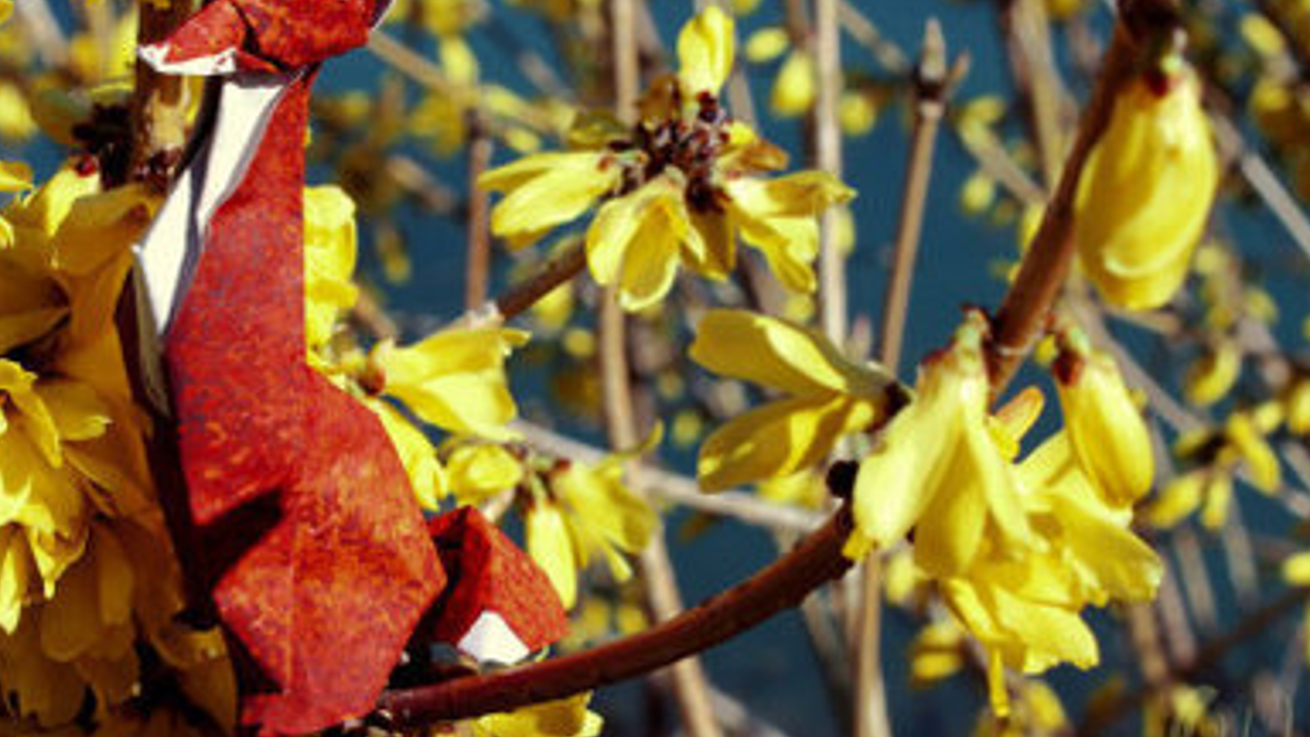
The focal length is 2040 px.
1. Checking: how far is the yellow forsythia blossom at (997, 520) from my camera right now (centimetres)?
Around 16.4 centimeters
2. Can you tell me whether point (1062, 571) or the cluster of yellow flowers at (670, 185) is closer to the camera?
Point (1062, 571)
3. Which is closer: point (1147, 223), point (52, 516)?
Point (1147, 223)
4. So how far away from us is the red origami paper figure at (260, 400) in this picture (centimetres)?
Around 16.7 centimeters
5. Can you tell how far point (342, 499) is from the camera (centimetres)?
Around 17.7 centimeters
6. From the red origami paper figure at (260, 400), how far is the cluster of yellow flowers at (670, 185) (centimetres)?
Around 6.8 centimeters
